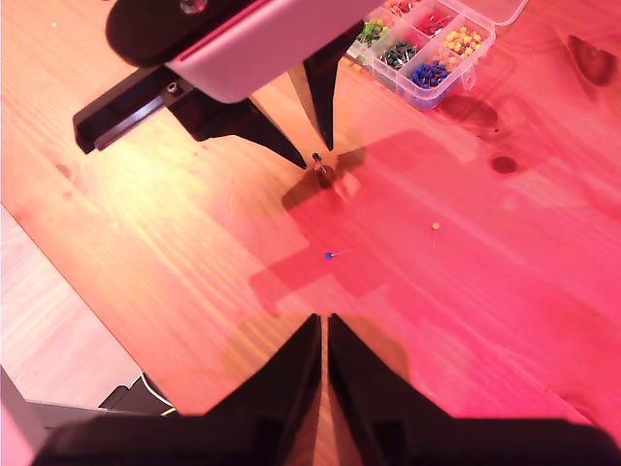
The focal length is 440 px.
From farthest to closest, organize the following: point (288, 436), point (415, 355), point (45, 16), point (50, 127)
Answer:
point (45, 16), point (50, 127), point (415, 355), point (288, 436)

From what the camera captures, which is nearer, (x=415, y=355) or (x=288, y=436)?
(x=288, y=436)

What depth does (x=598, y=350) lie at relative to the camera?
21.1cm

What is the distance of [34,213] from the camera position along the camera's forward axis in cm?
29.2

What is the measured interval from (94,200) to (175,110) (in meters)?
0.140

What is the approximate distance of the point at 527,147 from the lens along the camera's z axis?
0.252 meters

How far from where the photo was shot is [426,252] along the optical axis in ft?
0.790

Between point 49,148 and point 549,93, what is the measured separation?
32.9 centimetres

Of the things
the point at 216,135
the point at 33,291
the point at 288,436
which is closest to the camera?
the point at 288,436

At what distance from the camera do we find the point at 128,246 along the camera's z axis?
0.893 feet

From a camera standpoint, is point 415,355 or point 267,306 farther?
point 267,306

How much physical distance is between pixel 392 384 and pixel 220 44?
82 mm

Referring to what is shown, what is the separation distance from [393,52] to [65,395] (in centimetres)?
113.7

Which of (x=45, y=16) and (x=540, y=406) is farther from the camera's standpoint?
(x=45, y=16)

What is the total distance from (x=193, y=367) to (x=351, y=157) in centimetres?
15.1

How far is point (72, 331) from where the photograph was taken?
3.649 feet

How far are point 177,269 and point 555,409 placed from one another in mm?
211

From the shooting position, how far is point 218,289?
9.95 inches

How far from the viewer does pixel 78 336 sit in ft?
3.625

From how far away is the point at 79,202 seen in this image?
0.289m

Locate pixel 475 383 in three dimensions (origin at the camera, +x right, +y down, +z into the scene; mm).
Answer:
(78, 72, 215)

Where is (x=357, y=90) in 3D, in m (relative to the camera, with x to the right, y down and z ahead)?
(0.026, -0.094, 0.284)

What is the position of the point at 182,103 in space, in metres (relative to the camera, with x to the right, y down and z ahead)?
(-0.055, -0.055, 0.182)
